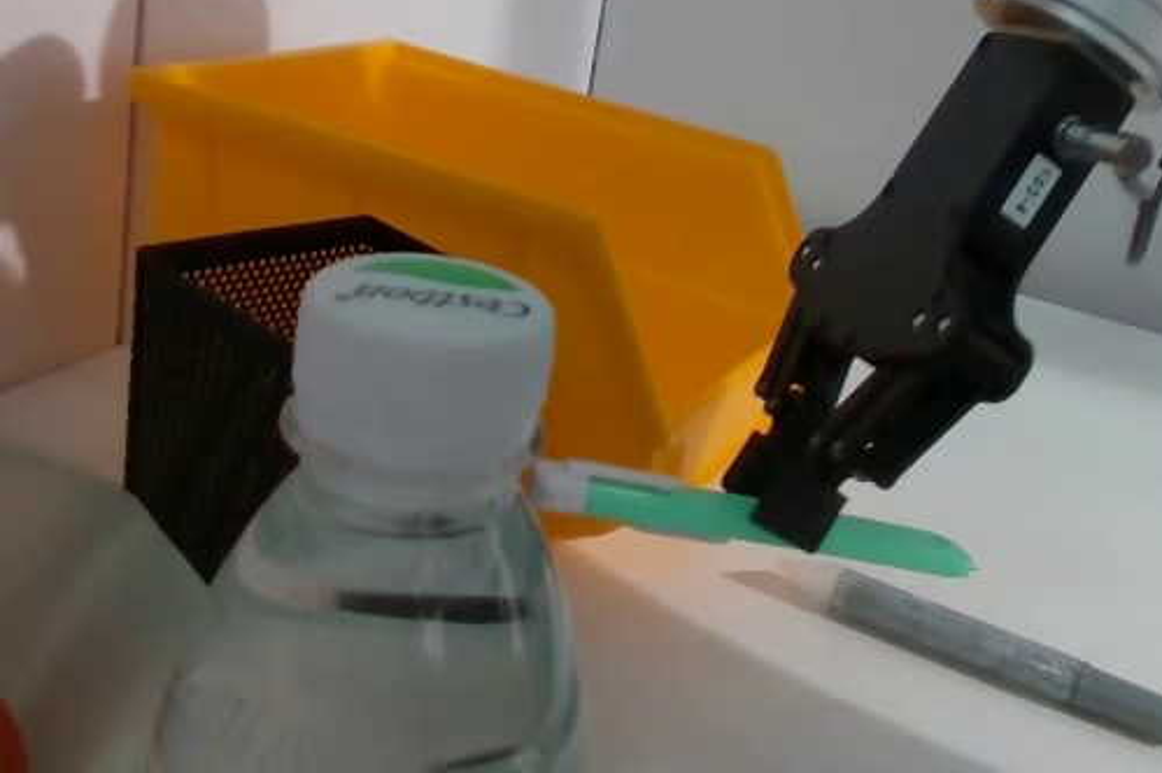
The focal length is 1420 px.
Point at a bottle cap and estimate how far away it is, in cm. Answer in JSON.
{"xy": [422, 348], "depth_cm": 16.5}
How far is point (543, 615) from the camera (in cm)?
19.1
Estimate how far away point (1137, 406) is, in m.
0.693
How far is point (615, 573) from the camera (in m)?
0.460
